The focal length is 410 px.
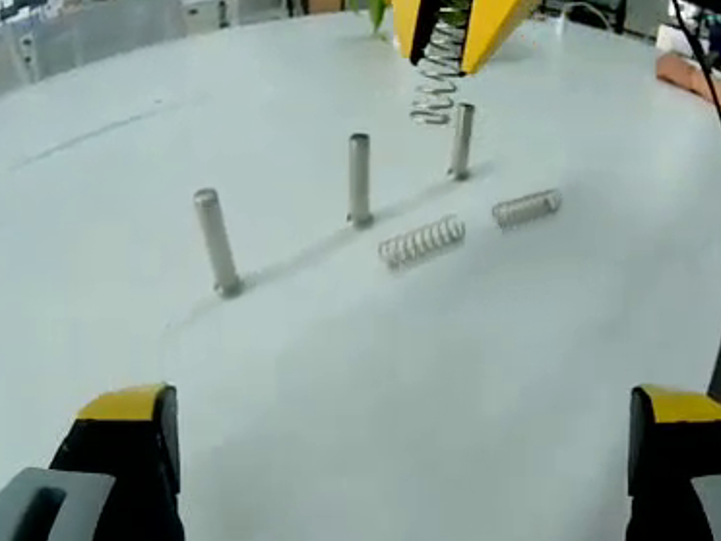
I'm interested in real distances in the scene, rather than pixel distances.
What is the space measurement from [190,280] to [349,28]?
90.1cm

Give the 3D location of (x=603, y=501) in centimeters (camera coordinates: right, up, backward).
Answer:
(9.0, -9.4, -12.1)

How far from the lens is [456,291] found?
0.214m

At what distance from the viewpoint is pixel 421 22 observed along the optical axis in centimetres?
12.4

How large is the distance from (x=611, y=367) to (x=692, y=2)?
5.814 m

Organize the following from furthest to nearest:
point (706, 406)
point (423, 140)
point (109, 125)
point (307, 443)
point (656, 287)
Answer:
1. point (109, 125)
2. point (423, 140)
3. point (656, 287)
4. point (307, 443)
5. point (706, 406)

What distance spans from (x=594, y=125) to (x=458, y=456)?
1.398 ft

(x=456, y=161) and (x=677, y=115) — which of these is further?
(x=677, y=115)

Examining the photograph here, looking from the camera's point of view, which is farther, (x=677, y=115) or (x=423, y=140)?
(x=677, y=115)

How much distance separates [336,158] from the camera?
0.331m

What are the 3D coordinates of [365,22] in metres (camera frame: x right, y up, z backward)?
(0.003, 0.659, -0.955)

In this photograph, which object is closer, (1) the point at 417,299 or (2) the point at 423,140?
(1) the point at 417,299

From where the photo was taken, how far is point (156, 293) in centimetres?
21.3

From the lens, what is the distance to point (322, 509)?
0.131 meters

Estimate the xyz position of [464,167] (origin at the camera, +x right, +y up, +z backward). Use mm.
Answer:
(78, 77, -296)

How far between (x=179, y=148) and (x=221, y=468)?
0.309 meters

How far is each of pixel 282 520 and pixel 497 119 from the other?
0.414 metres

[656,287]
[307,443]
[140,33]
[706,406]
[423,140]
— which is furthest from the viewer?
[140,33]

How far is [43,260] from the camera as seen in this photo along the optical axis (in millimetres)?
231

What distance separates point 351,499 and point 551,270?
0.549 feet

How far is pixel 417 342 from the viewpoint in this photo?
190 millimetres

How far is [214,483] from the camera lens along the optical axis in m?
0.137

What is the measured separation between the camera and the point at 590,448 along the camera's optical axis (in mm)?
140
